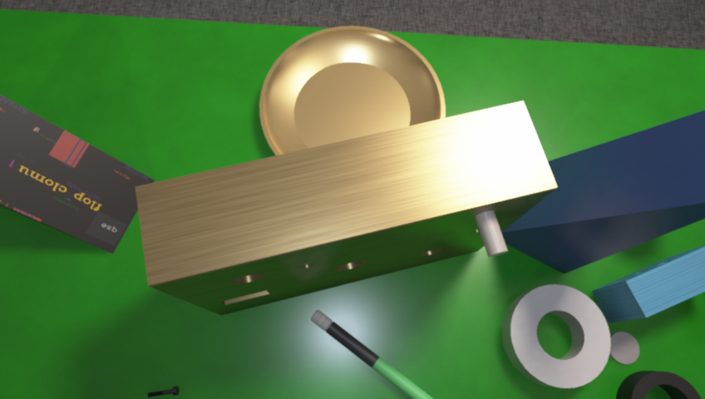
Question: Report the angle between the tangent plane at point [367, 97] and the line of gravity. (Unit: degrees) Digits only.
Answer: 90

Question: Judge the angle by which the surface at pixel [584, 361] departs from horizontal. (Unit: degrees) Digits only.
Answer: 0

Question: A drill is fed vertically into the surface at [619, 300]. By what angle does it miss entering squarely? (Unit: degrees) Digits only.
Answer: 90

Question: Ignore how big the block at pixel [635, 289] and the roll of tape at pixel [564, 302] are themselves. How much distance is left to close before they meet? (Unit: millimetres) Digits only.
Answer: 11

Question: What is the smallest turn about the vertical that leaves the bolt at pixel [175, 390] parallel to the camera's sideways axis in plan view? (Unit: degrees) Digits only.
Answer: 8

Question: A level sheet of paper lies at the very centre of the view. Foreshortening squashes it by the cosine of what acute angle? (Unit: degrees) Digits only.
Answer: 18

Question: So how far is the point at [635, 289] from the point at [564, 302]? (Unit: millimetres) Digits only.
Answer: 44

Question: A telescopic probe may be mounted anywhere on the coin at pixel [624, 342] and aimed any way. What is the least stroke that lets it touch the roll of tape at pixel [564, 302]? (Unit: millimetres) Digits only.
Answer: 7

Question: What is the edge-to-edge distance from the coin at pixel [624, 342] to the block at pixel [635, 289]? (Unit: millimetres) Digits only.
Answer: 7

